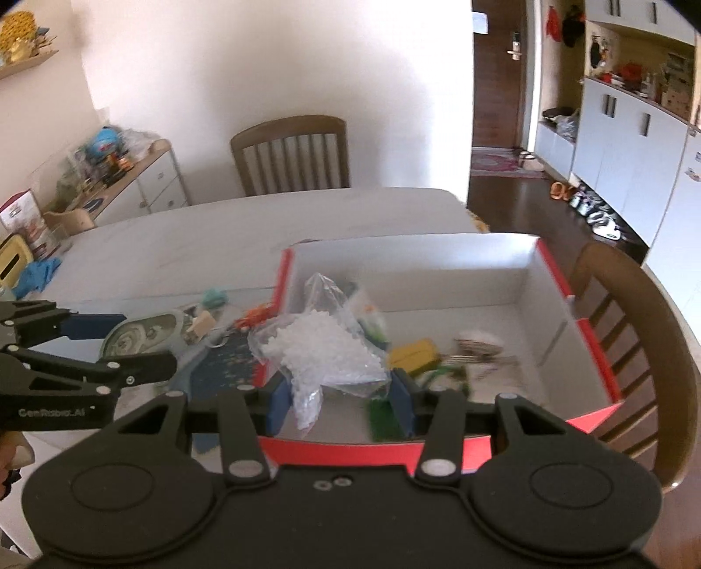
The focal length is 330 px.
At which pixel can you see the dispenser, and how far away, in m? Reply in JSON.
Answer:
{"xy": [144, 334], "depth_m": 0.187}

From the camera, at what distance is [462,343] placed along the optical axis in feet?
1.001

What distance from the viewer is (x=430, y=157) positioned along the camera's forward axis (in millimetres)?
1253

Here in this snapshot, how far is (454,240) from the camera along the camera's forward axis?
326mm

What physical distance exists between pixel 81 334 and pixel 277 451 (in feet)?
0.542

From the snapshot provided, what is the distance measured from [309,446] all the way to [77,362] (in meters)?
0.145

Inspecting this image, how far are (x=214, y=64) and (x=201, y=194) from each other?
2.012 feet

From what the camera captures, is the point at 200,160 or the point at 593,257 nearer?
the point at 593,257

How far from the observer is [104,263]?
1.923 ft

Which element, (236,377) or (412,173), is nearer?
(236,377)

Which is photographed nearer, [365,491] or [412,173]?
[365,491]

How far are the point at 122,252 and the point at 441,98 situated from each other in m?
1.203

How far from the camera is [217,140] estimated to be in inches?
46.68

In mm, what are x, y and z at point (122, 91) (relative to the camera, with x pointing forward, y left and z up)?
(949, 965, 907)

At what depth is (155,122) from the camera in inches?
42.76

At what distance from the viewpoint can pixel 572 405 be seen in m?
0.235

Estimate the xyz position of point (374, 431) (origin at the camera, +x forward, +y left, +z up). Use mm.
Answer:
(286, -28, -123)

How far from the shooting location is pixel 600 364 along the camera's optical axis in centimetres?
19.9
